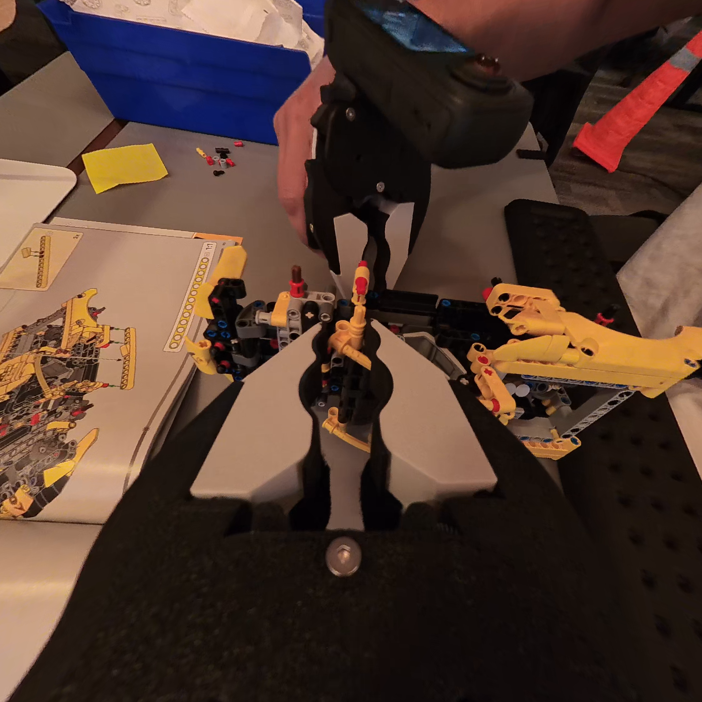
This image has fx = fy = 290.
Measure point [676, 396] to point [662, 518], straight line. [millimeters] Around 110 millimeters.
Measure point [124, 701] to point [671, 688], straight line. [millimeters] Around 264 millimeters.
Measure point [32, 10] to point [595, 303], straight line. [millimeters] Around 3738 millimeters.
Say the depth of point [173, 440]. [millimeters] The depth is 74 millimeters.
